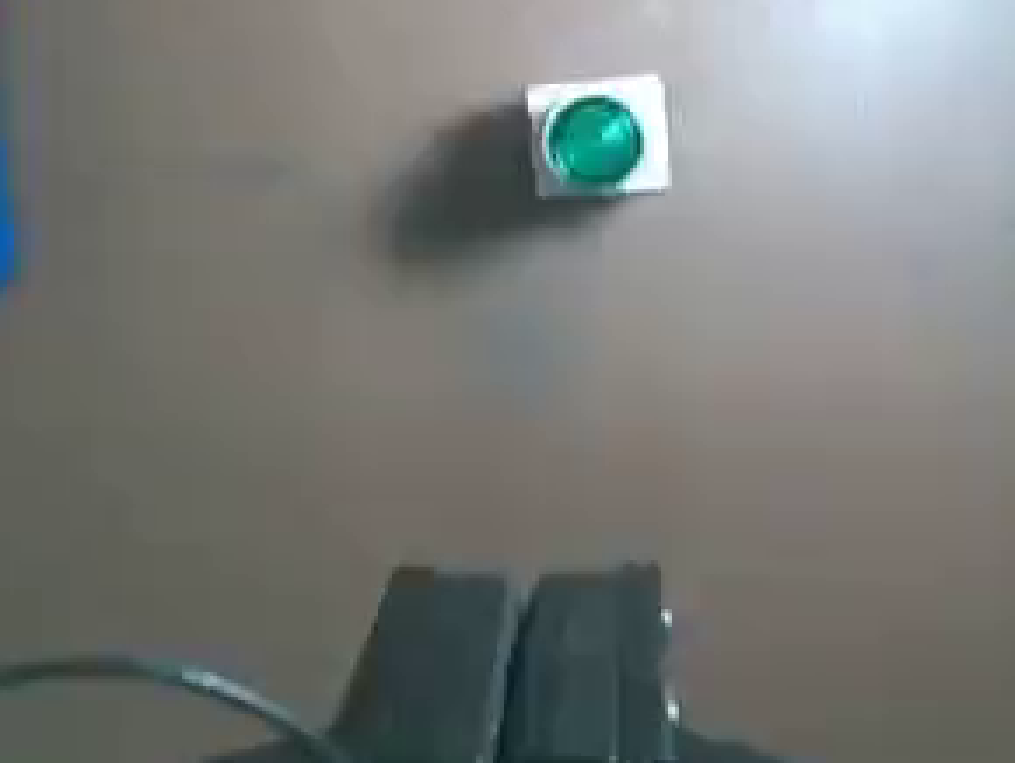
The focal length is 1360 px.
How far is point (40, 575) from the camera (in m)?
0.425
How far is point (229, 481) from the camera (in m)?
0.422
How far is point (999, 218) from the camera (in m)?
0.414
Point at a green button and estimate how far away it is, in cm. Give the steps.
Location: (589, 134)
Edge pixels: (547, 141), (642, 141)
Span in pixels = 642 − 547 = 95 px
True span ≈ 2.3 cm
Distance from the camera = focal length × true span / span in pixels = 1360 × 2.3 / 95 = 32.9 cm
